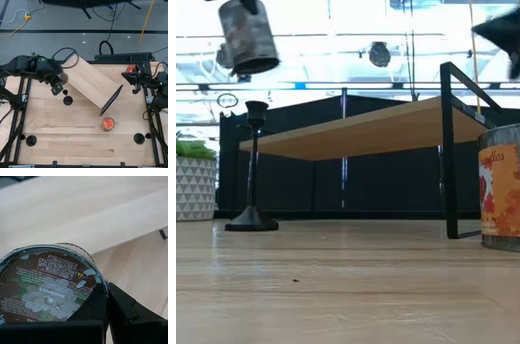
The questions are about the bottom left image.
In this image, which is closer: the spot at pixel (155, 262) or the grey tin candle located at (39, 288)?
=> grey tin candle located at (39, 288)
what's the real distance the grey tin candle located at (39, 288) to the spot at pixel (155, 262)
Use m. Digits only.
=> 0.391
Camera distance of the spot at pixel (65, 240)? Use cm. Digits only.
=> 29.1
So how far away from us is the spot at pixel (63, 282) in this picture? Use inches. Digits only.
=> 4.4
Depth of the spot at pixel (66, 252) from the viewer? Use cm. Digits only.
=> 10.5
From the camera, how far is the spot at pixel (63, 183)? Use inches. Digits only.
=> 12.5
